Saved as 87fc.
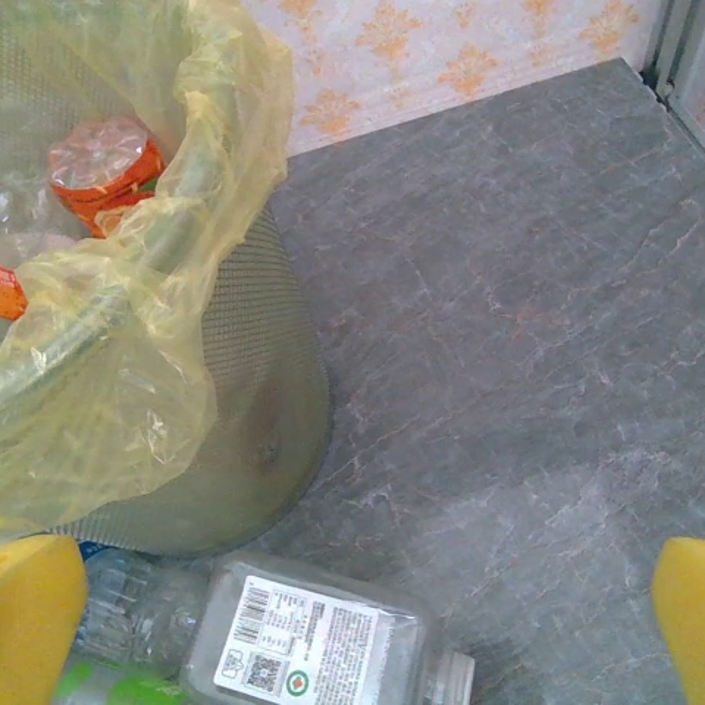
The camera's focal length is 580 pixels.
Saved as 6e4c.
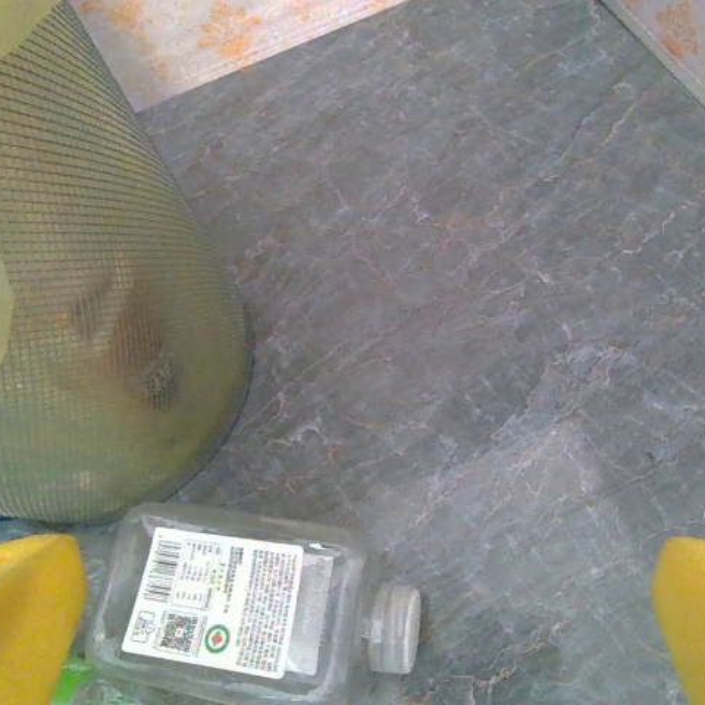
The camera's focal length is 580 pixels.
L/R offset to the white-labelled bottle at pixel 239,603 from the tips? My estimate is 2.5 inches left.
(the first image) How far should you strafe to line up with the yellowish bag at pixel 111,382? 3.2 inches left or so.
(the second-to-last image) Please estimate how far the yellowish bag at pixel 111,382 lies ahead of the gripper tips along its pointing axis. Looks like 3.5 inches.
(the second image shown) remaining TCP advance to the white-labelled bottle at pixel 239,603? About 5.1 inches, forward only.
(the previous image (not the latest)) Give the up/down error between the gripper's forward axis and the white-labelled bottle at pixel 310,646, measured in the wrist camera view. Nudge it 8.7 inches down.
